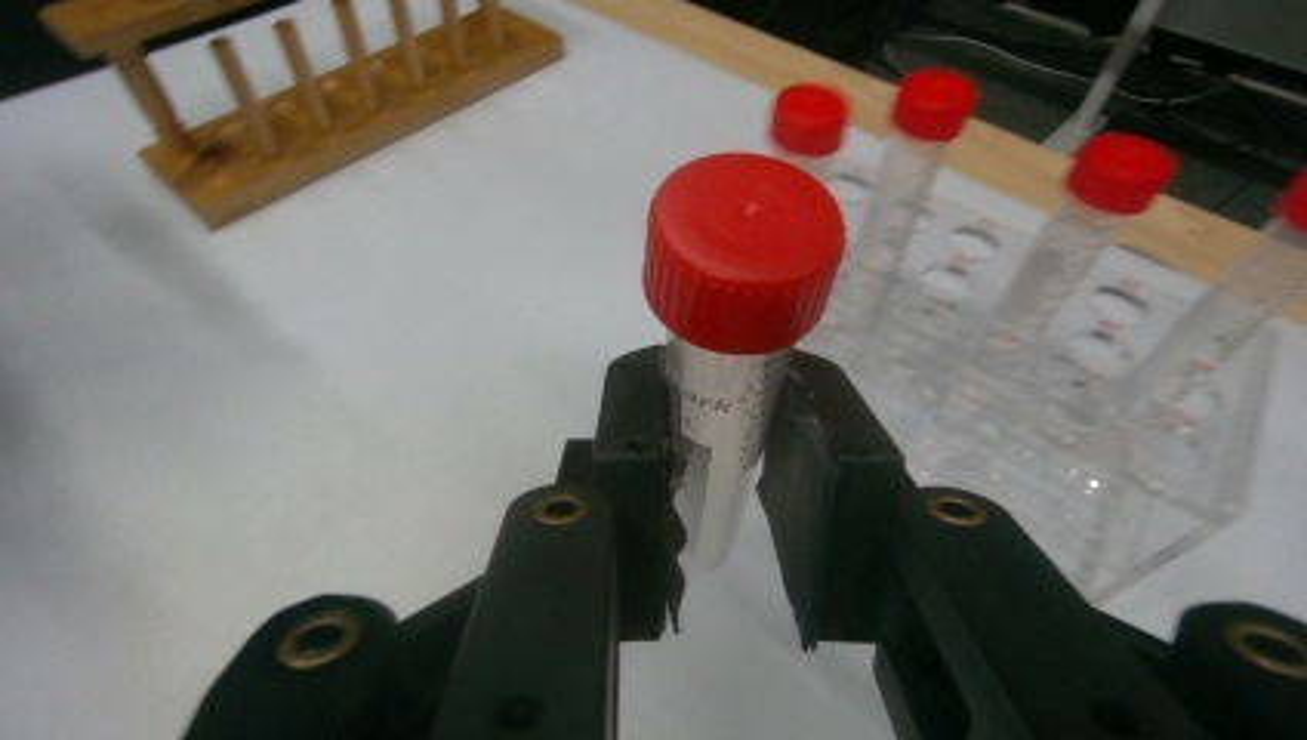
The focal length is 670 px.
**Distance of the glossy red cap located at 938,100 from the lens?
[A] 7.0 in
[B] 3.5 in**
A

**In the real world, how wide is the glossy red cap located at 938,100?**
0.7 in

